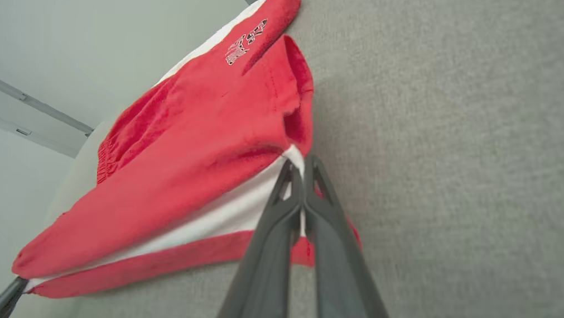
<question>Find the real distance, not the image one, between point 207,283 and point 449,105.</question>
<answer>~173 millimetres</answer>
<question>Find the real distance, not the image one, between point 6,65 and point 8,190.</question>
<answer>~425 millimetres</answer>
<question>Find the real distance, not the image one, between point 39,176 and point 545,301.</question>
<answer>~1216 millimetres</answer>
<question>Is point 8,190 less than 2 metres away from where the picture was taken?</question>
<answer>Yes</answer>
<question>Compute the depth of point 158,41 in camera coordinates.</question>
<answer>~785 millimetres</answer>
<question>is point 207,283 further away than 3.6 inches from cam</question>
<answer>Yes</answer>
